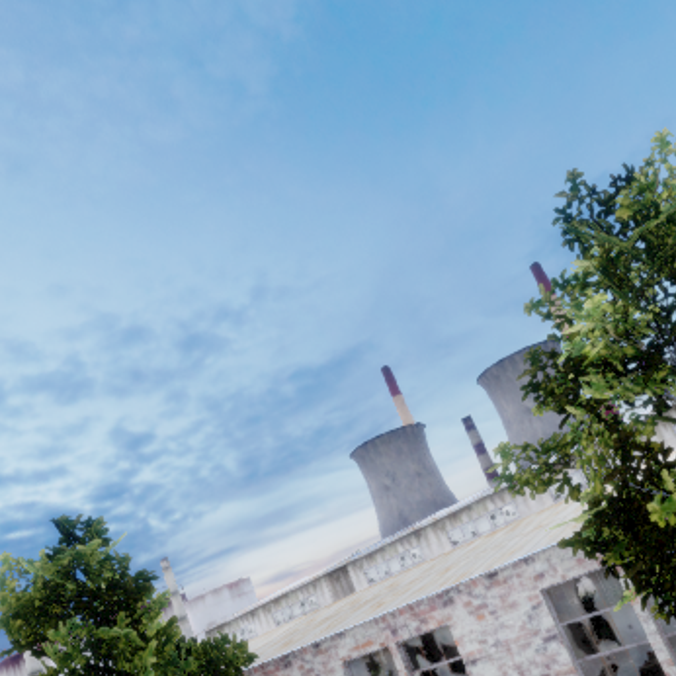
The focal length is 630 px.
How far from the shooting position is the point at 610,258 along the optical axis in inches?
265

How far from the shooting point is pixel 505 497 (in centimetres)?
3654

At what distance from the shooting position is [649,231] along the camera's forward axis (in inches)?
258

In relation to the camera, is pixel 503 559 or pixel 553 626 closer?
pixel 553 626

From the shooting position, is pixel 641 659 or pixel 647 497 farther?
pixel 641 659

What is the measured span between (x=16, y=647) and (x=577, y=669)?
12.3 metres

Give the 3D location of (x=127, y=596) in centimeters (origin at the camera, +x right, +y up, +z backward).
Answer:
(-467, -603, -1471)

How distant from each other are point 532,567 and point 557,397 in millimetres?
7188

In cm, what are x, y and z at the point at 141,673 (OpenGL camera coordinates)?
(-413, -731, -1364)

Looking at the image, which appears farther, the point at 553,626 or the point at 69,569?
the point at 69,569

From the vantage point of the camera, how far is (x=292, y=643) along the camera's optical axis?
59.3 ft

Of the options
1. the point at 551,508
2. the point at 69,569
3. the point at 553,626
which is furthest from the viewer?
the point at 551,508

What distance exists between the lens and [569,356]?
7.00m

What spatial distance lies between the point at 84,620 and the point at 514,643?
386 inches

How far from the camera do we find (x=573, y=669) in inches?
453

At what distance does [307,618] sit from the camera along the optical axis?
23032mm

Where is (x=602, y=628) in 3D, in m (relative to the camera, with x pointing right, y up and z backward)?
(9.87, -10.87, -21.06)

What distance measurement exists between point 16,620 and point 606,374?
1403 centimetres

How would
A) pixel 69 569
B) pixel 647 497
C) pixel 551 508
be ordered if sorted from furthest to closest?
1. pixel 551 508
2. pixel 69 569
3. pixel 647 497

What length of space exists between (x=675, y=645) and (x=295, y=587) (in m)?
34.2

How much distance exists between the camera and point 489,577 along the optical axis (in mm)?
12919

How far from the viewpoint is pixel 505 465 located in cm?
681

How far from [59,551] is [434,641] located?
63.5 ft
